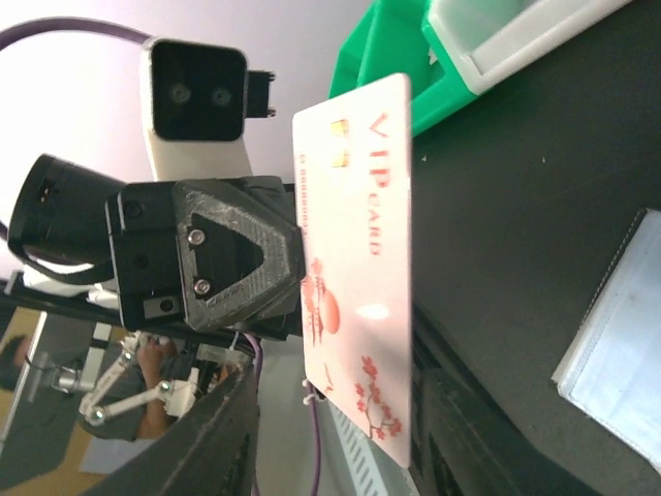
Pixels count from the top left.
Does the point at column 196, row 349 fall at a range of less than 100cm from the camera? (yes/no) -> yes
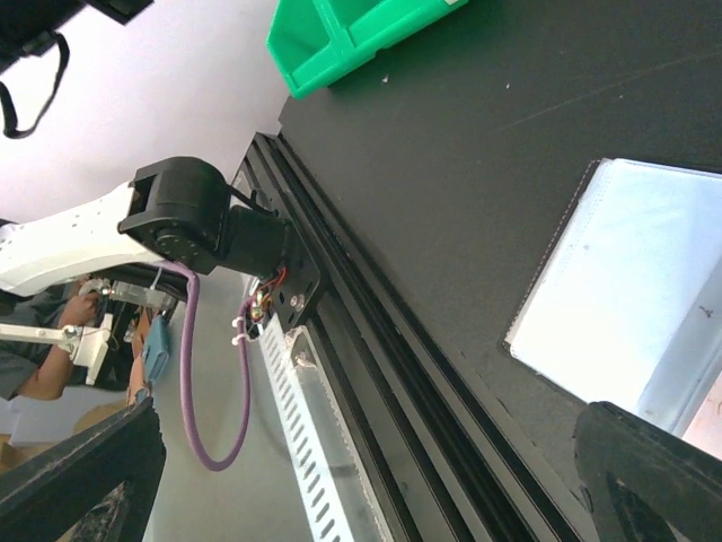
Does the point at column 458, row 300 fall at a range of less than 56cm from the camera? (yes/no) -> yes
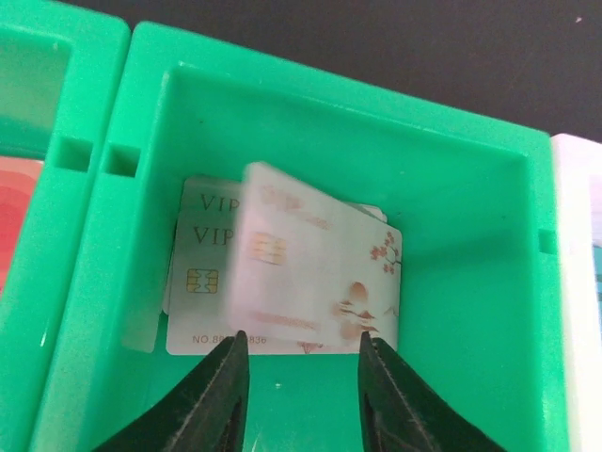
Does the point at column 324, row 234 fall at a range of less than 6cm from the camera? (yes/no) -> no
